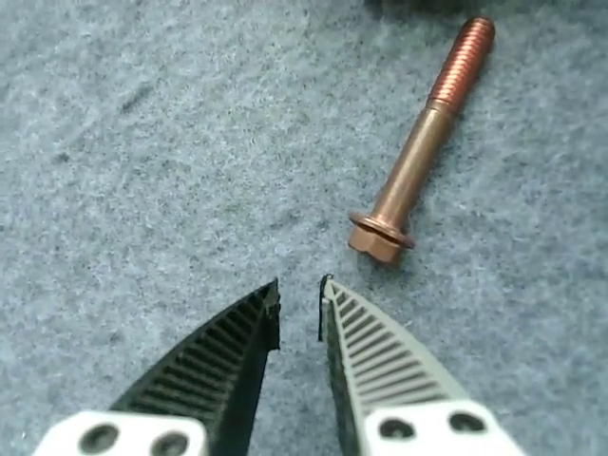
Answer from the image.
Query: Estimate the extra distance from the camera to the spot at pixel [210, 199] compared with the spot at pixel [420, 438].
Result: 7.9 cm
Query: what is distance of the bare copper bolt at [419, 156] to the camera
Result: 12.2 cm
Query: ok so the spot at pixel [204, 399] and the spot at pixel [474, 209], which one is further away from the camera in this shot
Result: the spot at pixel [474, 209]
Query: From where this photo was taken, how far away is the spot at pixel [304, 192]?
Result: 14.0 cm
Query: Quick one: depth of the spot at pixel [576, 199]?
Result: 11.8 cm
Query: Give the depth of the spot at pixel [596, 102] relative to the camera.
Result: 11.8 cm
